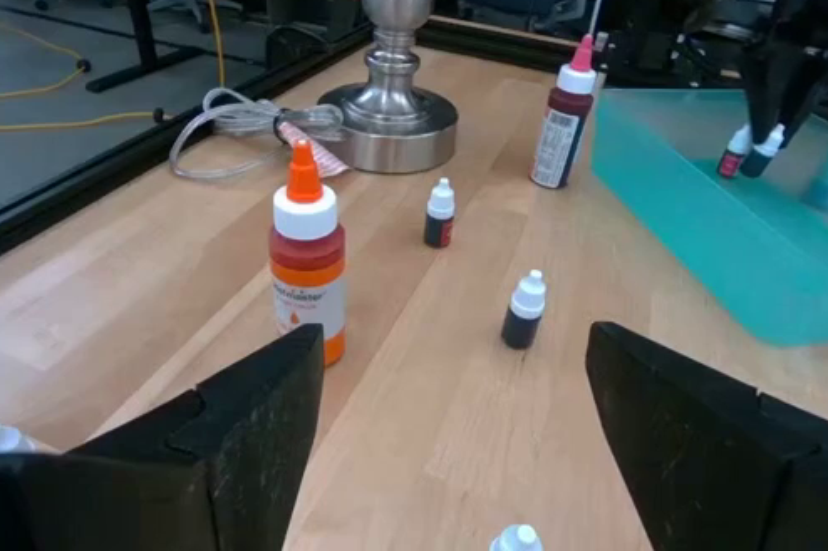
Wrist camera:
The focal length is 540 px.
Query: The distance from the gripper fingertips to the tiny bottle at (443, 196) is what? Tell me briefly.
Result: About 25.5 cm straight-line.
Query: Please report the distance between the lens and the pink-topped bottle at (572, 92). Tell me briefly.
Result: 40.6 cm, roughly.
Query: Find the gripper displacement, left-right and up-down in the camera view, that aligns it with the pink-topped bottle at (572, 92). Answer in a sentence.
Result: That's 10.9 cm to the right and 3.2 cm up.
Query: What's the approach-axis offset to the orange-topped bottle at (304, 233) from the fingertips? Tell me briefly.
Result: Close to 12.5 cm.
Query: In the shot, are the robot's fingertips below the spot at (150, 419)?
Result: No.
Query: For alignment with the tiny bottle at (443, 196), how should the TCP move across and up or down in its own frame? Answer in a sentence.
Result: The alignment correction needed for the tiny bottle at (443, 196) in the gripper frame is 0.9 cm to the right and 3.0 cm down.
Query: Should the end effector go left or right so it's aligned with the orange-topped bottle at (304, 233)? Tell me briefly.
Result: Left!
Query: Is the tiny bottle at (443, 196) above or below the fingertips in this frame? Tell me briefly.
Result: The tiny bottle at (443, 196) appears above the fingertips in the frame.
